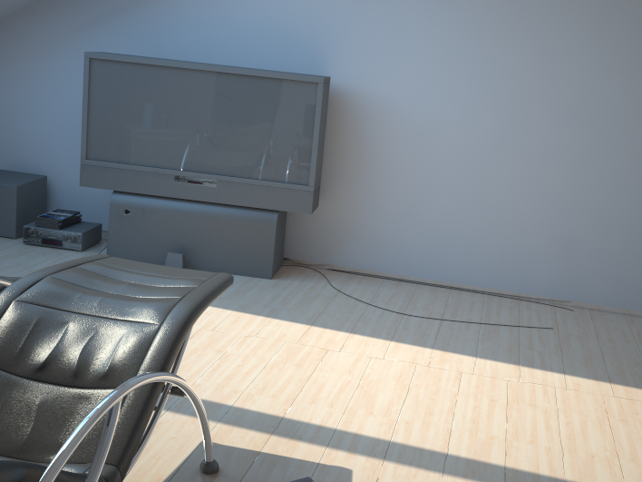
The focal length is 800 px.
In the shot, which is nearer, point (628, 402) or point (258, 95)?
point (628, 402)

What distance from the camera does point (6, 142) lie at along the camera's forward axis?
6.55 m

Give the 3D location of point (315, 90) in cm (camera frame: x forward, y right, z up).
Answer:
(546, -4, 103)

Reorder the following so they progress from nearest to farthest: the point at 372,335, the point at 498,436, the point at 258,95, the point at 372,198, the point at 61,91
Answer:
the point at 498,436
the point at 372,335
the point at 258,95
the point at 372,198
the point at 61,91

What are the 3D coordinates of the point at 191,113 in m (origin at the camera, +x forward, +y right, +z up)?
(5.63, -0.90, 0.89)

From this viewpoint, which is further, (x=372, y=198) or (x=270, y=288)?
(x=372, y=198)

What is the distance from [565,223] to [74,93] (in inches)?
152

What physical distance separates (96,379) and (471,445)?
5.63 ft

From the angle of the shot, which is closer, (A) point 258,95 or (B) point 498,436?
(B) point 498,436

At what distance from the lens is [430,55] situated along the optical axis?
5.62m

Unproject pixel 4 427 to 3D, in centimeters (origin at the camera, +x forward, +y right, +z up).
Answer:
(261, -99, -58)

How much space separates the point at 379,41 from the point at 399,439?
312cm

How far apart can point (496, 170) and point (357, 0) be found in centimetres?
156

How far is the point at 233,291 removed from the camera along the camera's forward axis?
5.40 meters

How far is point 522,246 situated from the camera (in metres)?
5.74

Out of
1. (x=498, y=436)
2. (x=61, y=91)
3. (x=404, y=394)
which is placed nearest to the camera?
(x=498, y=436)

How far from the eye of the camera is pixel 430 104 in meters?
5.69

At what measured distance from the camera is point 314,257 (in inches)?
242

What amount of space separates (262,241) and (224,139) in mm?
758

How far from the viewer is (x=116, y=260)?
3.44 metres

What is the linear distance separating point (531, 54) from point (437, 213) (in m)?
1.31

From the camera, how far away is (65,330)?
284 cm

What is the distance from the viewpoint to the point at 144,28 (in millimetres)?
6077
